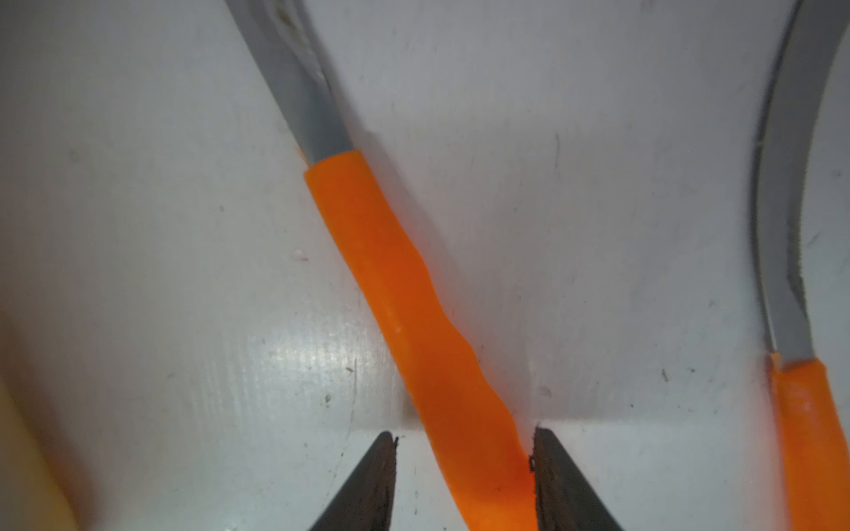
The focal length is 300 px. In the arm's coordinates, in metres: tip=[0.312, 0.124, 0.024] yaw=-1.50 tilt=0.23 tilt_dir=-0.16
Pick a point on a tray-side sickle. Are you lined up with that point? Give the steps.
Tray-side sickle: pixel (405, 294)
Where the gripper would land: (447, 444)
Gap right in the image: about -0.013 m
Gap up in the image: about 0.046 m
Image right, in the arm's axes = (cos(yaw), sin(yaw)) = (cos(-1.50), sin(-1.50)) = (0.071, -0.997)
Image up, in the arm's axes = (-sin(yaw), cos(yaw)) = (0.997, 0.071)
Move = gap right * image right + gap up * image up = -0.013 * (0.071, -0.997) + 0.046 * (0.997, 0.071) = (0.045, 0.016) m
New position = tip + move = (0.312, 0.124) + (0.045, 0.016) = (0.357, 0.140) m
Length of the move = sqrt(0.045^2 + 0.016^2) = 0.048 m
Lined up (within 0.02 m)? 0.048 >= 0.02, so no
